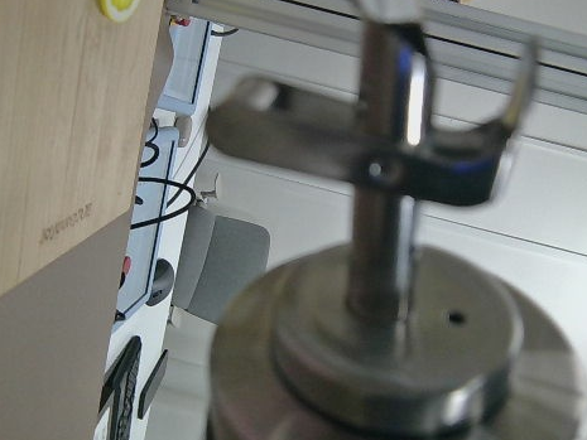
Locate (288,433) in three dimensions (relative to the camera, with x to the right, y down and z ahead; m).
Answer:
(-0.001, 0.057, 0.159)

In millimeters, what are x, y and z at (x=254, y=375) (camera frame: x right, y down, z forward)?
(-12, 47, 177)

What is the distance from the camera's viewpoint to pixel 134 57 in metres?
0.43

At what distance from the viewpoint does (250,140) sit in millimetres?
156

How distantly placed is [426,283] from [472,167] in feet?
0.17

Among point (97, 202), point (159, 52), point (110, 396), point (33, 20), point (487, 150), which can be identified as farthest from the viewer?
point (110, 396)

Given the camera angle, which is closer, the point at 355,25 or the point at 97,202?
the point at 97,202

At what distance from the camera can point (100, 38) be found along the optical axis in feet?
1.19

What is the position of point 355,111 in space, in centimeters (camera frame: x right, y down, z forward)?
(1.7, -2.9, 15.5)

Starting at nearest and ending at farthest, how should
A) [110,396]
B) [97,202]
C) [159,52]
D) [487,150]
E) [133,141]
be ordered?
1. [487,150]
2. [97,202]
3. [133,141]
4. [159,52]
5. [110,396]

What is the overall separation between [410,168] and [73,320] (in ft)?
1.36

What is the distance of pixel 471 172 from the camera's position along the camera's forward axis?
151 millimetres

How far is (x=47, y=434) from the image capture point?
0.50m

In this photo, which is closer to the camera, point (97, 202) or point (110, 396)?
point (97, 202)

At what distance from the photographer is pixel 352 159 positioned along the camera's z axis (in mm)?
153

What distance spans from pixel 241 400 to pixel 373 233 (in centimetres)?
6.1

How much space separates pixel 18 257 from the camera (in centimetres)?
33.6

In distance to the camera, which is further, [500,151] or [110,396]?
[110,396]

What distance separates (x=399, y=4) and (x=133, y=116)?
0.35 metres

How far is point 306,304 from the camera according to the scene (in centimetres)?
18.3

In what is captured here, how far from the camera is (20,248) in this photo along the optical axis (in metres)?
0.34

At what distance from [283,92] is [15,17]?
17.9 cm

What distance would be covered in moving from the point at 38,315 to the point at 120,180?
11.8 cm
